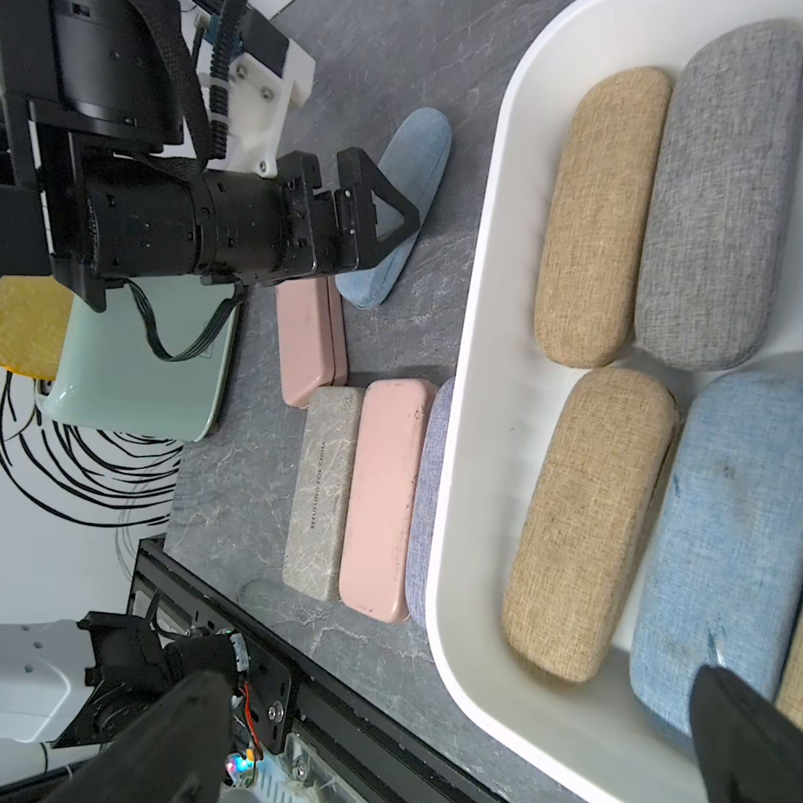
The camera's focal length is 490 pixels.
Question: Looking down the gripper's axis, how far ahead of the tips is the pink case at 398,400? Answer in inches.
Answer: Something like 10.6 inches.

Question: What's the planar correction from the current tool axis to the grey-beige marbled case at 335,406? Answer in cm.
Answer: It's 10.6 centimetres left and 8.6 centimetres down.

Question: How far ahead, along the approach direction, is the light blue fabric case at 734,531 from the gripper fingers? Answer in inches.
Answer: About 4.1 inches, forward only.

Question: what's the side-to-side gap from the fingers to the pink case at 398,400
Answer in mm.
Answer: 48 millimetres left or so.

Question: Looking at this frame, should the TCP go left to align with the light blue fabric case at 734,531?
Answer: No.

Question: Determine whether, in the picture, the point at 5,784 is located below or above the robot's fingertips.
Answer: The point at 5,784 appears below the robot's fingertips in the picture.

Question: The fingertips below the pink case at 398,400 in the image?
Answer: Yes.

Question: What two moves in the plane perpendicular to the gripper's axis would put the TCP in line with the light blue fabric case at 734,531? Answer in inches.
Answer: Move 4.5 inches right and 1.8 inches down.

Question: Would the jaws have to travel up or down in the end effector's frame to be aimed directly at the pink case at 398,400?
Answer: Move the gripper down.

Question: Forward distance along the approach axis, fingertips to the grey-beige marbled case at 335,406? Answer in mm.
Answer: I'd say 302 millimetres.

